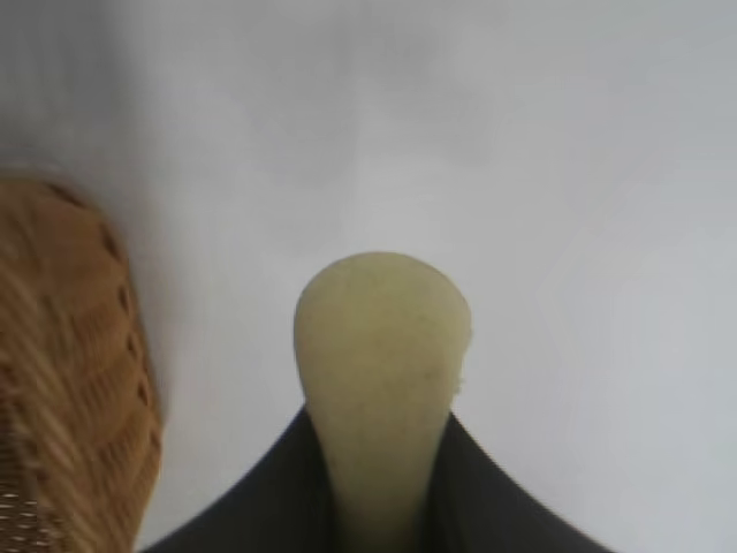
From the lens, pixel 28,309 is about 6.8 inches away.
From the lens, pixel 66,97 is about 8.8 inches away.
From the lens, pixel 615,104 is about 7.8 inches away.
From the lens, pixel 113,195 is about 9.4 inches away.
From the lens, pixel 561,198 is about 8.3 inches away.
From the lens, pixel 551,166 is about 8.2 inches away.
